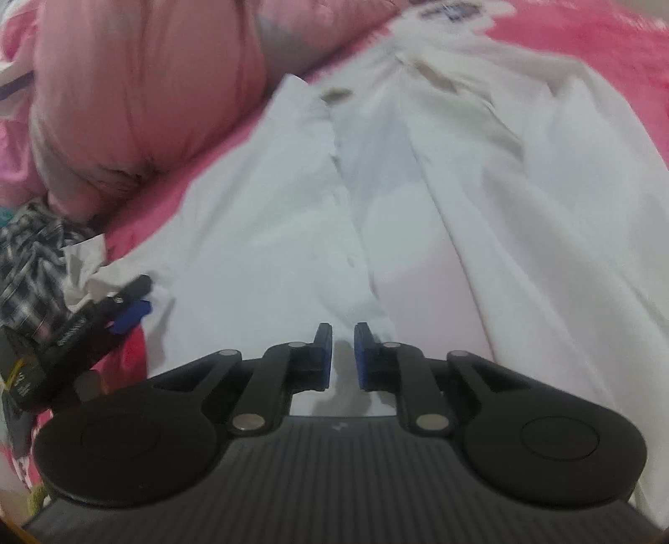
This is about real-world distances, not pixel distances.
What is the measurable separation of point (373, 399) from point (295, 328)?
0.061 metres

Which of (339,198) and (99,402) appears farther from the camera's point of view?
(339,198)

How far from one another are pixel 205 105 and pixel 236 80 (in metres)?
0.056

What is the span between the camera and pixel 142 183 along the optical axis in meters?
0.382

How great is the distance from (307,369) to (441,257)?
10.8 centimetres

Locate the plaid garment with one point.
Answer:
[29, 260]

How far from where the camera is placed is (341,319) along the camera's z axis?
6.44 inches

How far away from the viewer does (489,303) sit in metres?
0.138

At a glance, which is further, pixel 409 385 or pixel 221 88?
pixel 221 88

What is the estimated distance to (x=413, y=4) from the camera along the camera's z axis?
48.8 centimetres

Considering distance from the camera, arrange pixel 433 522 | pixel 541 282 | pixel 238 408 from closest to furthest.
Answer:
pixel 433 522 < pixel 238 408 < pixel 541 282

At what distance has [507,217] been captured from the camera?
0.155 m

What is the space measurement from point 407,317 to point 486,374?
0.289 feet

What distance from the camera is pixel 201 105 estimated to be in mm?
353

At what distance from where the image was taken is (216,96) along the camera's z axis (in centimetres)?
36.0

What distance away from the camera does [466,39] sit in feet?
0.999

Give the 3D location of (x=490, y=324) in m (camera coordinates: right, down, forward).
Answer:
(0.070, 0.027, 0.133)

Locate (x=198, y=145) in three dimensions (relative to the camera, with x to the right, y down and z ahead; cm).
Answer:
(-20.7, -17.6, 39.1)
